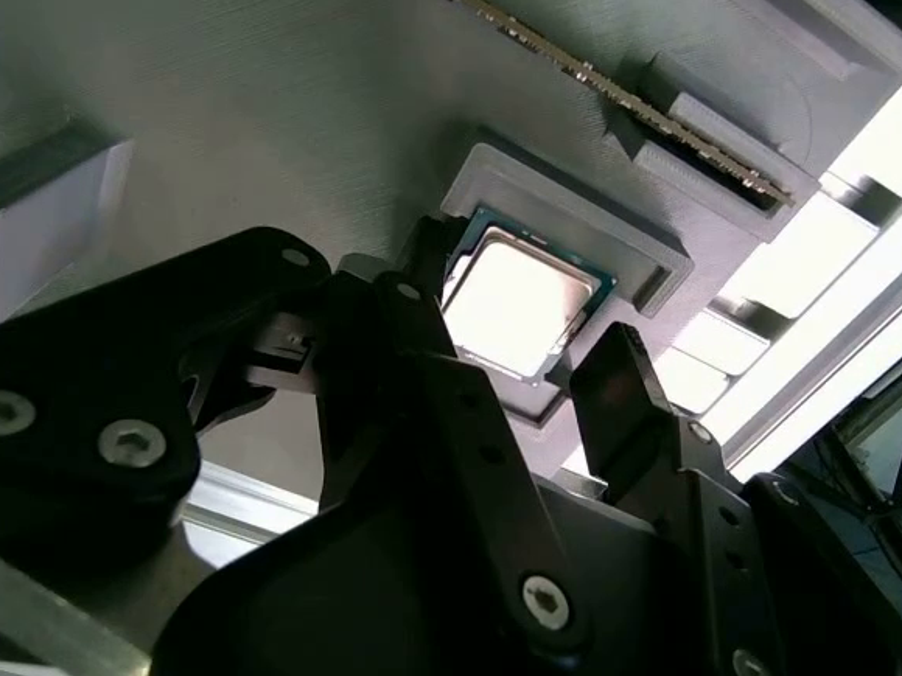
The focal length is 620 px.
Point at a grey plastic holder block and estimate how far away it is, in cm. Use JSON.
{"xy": [503, 177], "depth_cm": 13.0}
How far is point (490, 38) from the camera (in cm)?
12.5
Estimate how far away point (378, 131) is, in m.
0.136
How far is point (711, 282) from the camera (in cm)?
15.6
